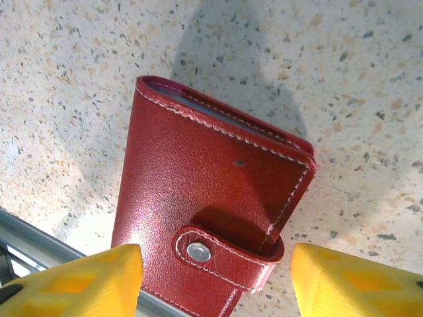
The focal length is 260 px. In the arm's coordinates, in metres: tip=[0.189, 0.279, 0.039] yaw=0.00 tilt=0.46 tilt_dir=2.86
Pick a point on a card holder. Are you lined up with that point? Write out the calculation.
Card holder: at (211, 199)
Spot straight below the gripper: (222, 247)
Error right in the picture ~ -0.006 m
Error up in the picture ~ 0.018 m
Picture right, in the arm's axes = (cos(yaw), sin(yaw)) = (cos(0.00), sin(0.00)) = (1.000, 0.000)
Picture up, in the arm's axes = (-sin(yaw), cos(yaw)) = (0.000, 1.000)
Move = error right * picture right + error up * picture up = -0.006 * (1.000, 0.000) + 0.018 * (0.000, 1.000) = (-0.006, 0.018) m
Target = tip + move = (0.189, 0.279) + (-0.006, 0.018) = (0.183, 0.297) m
Length of the move = sqrt((-0.006)**2 + 0.018**2) = 0.019 m
Lined up (within 0.02 m)? 0.019 < 0.02, so yes
